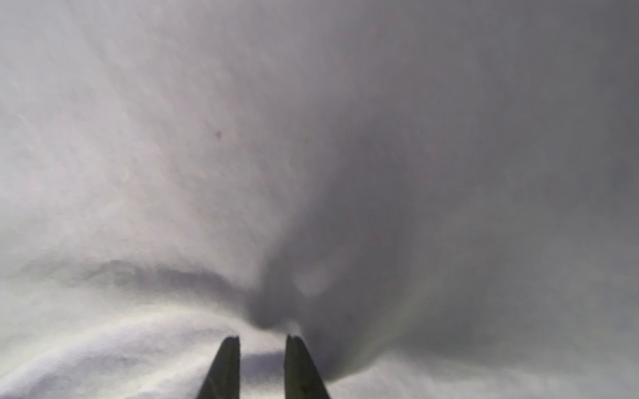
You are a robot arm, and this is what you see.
Q1. Tell me the distance between the camera and pixel <110, 124>. Tell me briefly.
A1. Roughly 9.3 centimeters from the viewpoint.

Q2. Pixel <407, 120> closer than 4 centimeters to the lens? Yes or no?
A2. No

Q3. How far does pixel <183, 69> lie from the point of view of this shot? Tell me briefly.
A3. Approximately 8.9 centimeters.

Q4. Quick one: depth of pixel <86, 63>? Tell me briefly.
A4. Roughly 8.9 centimeters.

Q5. Guess how far pixel <126, 242> is from the lens. Tell me briefly.
A5. It's about 10.5 centimeters away.

